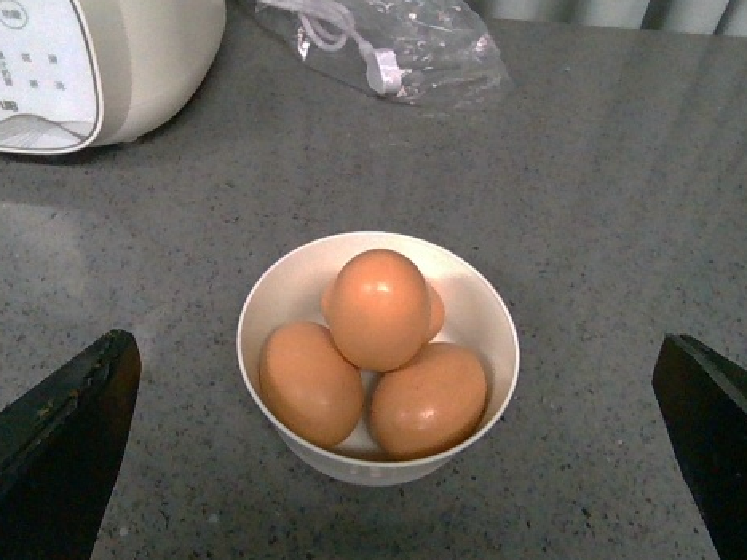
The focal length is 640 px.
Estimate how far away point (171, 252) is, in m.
0.359
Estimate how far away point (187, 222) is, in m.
0.378
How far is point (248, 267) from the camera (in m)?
0.353
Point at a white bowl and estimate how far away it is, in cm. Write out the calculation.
Location: (288, 292)
Edges: (276, 428), (479, 273)
Apparent size = √((479 - 276)² + (428 - 273)²) = 255 px
Real size ≈ 11.4 cm
Depth = focal length · real size / apparent size = 640 · 11.4 / 255 = 28.6 cm
